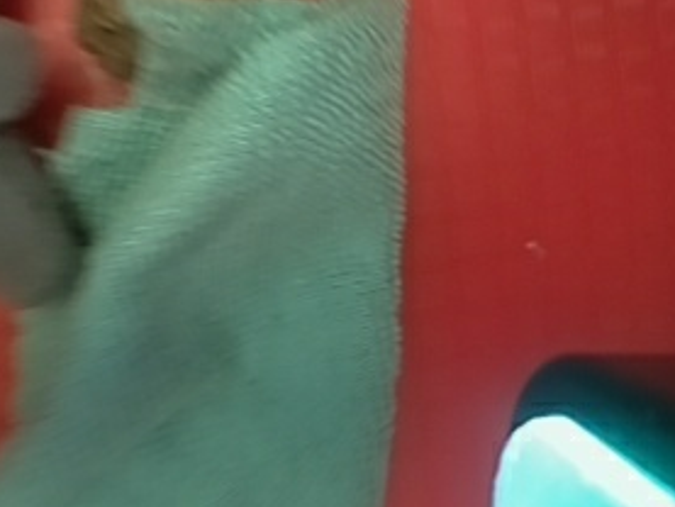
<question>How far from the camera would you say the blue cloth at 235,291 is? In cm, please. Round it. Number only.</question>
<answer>13</answer>
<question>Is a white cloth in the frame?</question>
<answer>no</answer>
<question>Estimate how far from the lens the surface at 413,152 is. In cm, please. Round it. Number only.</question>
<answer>14</answer>
